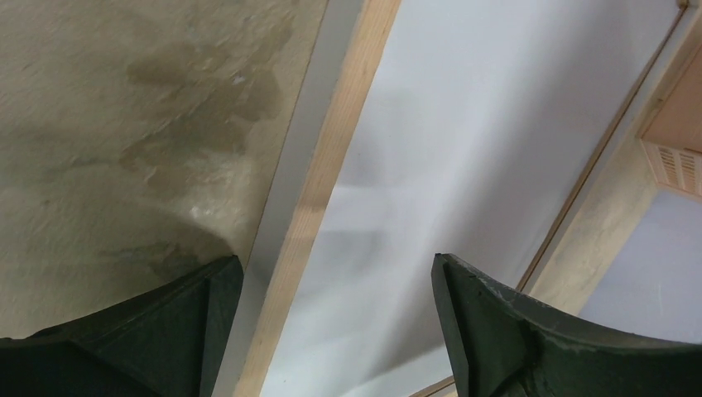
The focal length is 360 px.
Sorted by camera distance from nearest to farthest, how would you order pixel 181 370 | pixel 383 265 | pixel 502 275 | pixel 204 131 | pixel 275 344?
pixel 181 370
pixel 204 131
pixel 275 344
pixel 383 265
pixel 502 275

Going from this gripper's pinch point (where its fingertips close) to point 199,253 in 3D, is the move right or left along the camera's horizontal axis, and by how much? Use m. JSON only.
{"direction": "left", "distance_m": 0.054}

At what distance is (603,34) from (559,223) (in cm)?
19.7

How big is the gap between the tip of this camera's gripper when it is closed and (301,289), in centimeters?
4.7

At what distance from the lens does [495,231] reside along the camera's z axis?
296mm

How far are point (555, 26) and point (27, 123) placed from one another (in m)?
0.26

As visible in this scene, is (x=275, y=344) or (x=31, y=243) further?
(x=275, y=344)

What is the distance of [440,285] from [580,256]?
491 mm

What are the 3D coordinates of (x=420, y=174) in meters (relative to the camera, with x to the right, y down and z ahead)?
(0.037, -0.015, 0.203)

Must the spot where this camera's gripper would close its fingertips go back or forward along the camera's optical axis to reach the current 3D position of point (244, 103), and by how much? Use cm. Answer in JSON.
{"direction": "back", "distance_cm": 2.5}

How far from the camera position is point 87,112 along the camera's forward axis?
0.323 ft

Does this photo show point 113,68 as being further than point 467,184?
No

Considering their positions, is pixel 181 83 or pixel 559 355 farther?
pixel 181 83

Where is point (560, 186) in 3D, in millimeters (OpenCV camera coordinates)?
(195, -15, 339)

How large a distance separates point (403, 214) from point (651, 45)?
0.30 meters

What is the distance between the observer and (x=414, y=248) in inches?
9.24

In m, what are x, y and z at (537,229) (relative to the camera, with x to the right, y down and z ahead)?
(0.182, 0.028, 0.355)

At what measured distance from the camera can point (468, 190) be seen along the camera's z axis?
0.24 metres

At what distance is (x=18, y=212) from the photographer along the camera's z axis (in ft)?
0.33

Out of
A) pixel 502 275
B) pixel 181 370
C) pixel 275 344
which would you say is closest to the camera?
pixel 181 370

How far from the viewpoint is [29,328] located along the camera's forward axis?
4.52 inches

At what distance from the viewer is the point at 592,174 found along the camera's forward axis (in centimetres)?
36.7

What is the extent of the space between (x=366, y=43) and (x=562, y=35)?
170mm

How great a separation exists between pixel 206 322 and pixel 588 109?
32.9 centimetres

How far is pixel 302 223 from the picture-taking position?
15.0 centimetres

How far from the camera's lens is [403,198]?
0.666 feet

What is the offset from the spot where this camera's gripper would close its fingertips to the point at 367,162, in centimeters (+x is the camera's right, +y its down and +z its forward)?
(1.3, -4.4, 2.5)
